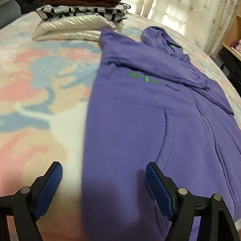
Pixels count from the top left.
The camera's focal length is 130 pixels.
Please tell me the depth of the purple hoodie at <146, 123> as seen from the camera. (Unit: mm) Around 190 millimetres
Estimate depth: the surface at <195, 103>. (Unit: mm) Around 295 millimetres
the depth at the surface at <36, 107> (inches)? Around 6.4 inches
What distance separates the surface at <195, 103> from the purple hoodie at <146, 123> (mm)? Around 190 millimetres
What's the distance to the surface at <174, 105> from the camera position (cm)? Around 24.7 centimetres
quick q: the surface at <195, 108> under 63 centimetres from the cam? Yep
